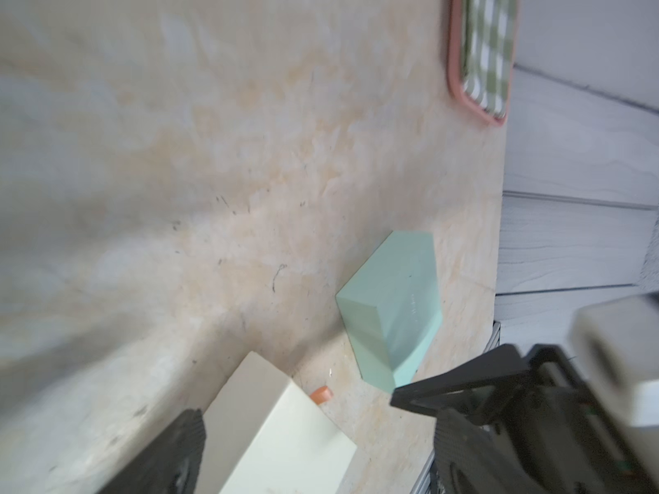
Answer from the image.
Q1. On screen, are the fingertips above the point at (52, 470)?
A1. yes

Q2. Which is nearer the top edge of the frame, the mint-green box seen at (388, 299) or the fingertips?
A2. the mint-green box seen at (388, 299)

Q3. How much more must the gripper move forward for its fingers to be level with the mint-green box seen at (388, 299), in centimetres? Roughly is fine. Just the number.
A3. 9

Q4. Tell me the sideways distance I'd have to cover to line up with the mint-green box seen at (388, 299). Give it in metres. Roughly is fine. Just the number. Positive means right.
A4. 0.05

